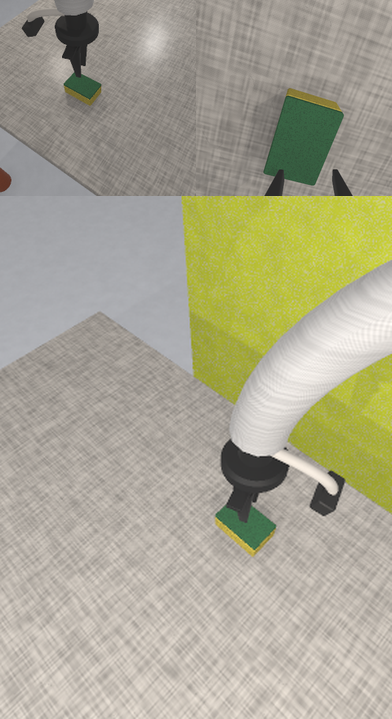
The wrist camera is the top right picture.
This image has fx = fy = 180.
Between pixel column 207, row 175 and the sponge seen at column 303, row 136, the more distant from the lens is pixel column 207, row 175.
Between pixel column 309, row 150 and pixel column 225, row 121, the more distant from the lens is pixel column 225, row 121.
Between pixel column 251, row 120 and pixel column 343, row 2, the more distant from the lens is pixel column 251, row 120.
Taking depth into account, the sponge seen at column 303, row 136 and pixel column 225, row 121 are 93 millimeters apart.
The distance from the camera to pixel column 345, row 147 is 211 millimeters.
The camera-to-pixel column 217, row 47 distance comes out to 185 millimeters.
